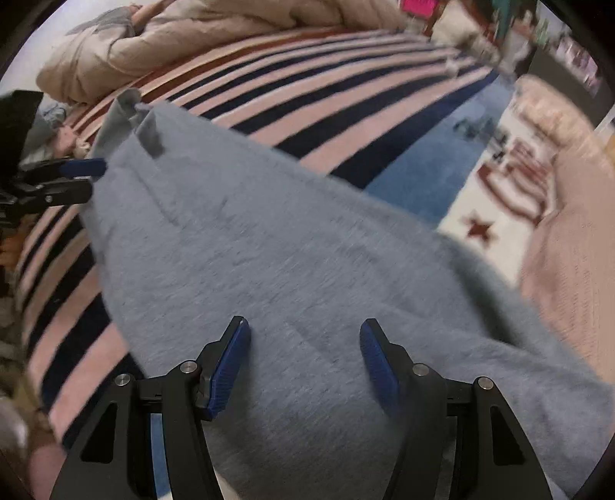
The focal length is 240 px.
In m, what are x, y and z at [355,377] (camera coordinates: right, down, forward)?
(0.029, 0.064, 0.117)

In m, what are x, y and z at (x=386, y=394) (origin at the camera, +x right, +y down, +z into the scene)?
(0.032, 0.050, 0.075)

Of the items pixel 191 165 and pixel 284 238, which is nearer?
pixel 284 238

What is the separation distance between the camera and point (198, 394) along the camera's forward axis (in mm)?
65

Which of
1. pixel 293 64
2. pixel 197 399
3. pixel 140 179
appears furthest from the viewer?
pixel 293 64

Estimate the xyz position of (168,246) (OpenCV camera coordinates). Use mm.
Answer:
(-101, -11, 159)

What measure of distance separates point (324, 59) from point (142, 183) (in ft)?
1.292

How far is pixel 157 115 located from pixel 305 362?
14.24 inches

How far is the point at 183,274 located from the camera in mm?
150

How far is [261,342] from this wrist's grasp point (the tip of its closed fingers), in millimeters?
26

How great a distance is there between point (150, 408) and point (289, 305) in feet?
0.312

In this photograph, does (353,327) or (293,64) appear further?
(293,64)

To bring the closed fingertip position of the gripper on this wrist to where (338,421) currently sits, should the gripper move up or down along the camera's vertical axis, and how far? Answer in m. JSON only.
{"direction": "down", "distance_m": 0.051}

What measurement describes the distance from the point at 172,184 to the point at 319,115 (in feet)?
0.565

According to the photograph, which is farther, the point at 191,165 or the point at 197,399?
the point at 191,165

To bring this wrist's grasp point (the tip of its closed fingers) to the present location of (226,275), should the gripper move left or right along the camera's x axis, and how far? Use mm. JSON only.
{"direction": "left", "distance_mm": 50}

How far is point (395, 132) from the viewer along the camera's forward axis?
0.215m

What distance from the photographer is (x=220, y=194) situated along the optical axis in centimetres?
17.8

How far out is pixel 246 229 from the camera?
163 mm

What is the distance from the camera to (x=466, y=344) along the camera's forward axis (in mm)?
116

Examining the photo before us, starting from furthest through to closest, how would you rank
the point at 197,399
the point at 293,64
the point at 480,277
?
the point at 293,64, the point at 480,277, the point at 197,399

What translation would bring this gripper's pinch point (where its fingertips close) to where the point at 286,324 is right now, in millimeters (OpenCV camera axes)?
(-10, 0, 4)

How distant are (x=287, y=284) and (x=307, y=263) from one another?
0.71 inches

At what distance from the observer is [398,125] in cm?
22.1

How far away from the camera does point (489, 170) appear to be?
0.189 m

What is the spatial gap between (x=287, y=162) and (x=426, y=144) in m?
0.151

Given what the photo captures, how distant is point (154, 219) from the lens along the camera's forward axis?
0.170m
